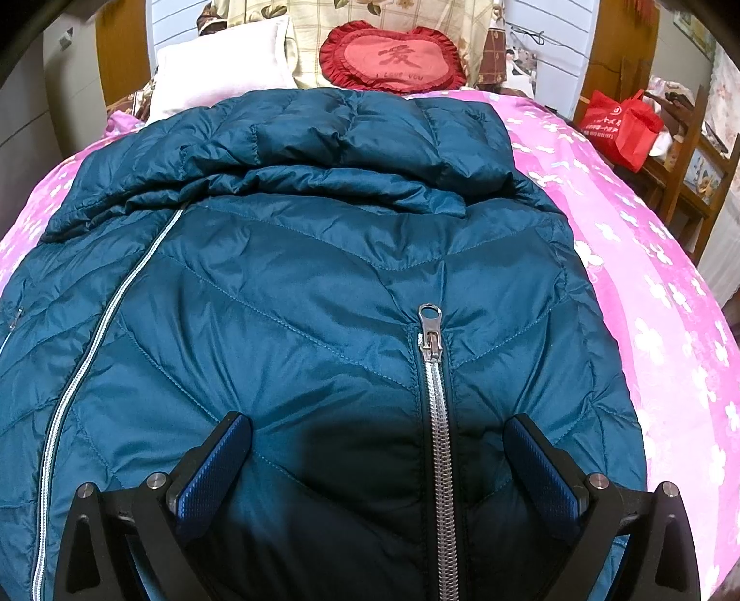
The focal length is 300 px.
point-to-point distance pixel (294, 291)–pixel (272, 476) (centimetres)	8.1
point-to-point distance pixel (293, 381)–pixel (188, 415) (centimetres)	4.6
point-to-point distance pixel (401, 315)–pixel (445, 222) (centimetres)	7.3
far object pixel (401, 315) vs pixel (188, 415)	pixel (401, 315)
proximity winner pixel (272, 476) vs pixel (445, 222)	pixel (272, 476)
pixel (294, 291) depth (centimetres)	13.4
